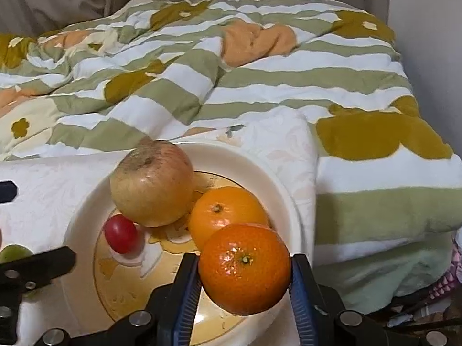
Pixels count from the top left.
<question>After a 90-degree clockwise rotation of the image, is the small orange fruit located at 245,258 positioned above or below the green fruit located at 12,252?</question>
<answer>below</answer>
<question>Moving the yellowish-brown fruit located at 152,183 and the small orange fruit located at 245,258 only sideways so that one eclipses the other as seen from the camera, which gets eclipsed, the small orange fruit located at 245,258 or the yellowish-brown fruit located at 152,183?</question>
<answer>the yellowish-brown fruit</answer>
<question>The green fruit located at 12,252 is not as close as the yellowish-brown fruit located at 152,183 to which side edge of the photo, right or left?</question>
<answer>right</answer>
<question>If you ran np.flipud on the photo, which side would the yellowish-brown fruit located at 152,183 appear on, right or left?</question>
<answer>left</answer>
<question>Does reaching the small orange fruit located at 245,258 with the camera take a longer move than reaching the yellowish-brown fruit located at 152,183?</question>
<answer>no</answer>
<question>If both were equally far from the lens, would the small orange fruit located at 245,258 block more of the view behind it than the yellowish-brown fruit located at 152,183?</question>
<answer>no</answer>
